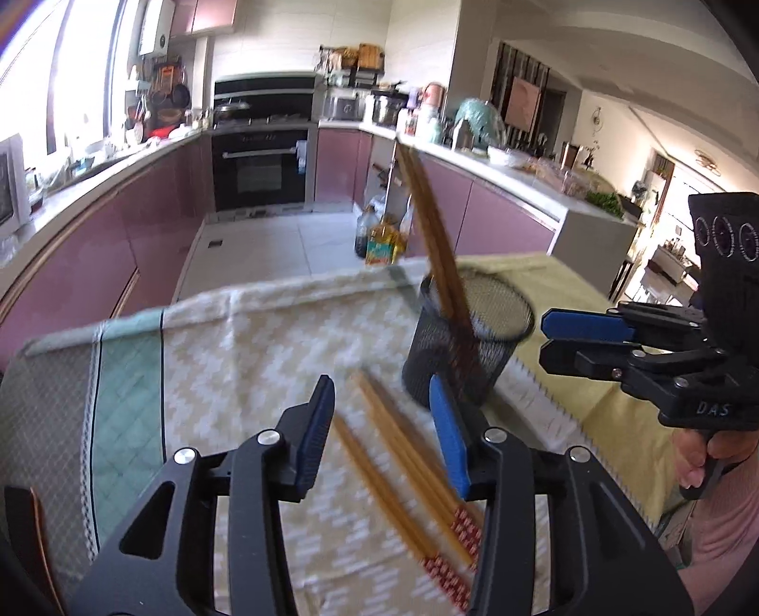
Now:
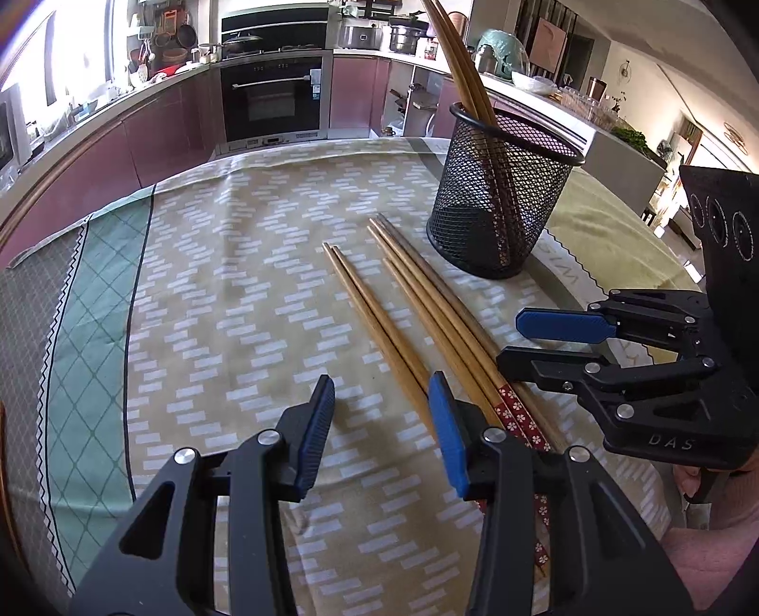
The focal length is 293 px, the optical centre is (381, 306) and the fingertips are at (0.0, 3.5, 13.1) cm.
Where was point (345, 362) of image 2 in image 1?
[343, 496]
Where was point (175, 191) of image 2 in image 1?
[182, 327]
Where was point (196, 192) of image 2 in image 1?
[201, 331]
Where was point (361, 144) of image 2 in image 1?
[344, 279]
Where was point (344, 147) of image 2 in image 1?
[329, 284]
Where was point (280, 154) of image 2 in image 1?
[273, 293]
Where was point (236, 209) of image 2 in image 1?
[240, 356]
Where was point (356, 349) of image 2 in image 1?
[350, 488]
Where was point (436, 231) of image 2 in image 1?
[410, 377]
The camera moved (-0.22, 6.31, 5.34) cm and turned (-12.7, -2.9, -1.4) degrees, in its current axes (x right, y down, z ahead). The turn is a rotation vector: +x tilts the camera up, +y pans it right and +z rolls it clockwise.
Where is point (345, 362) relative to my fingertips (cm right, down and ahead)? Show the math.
Same point in image 1: (343, 496)
Lens distortion: too large to triangulate
Depth by eye ≈ 14.0 cm
Right of the camera = (x - centre x) × depth / focal length = (345 - 381) × 14.0 / 293 = -1.7 cm
Down from the camera = (y - centre y) × depth / focal length = (362 - 306) × 14.0 / 293 = 2.7 cm
From the fingertips = (right, down, depth) - fingertips = (-1.7, 2.7, 14.0) - (0.0, 3.5, 13.1) = (-1.7, -0.8, 0.9) cm
Between the fingers? maybe
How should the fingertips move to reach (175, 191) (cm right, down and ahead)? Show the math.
Same point in image 1: (182, 327)
Lens distortion: too large to triangulate
Depth by eye ≈ 20.0 cm
Right of the camera ≈ -18.6 cm
Down from the camera ≈ -10.4 cm
From the fingertips = (right, down, depth) - fingertips = (-18.6, -10.4, 20.0) - (0.0, 3.5, 13.1) = (-18.6, -13.9, 6.9) cm
Between the fingers? no
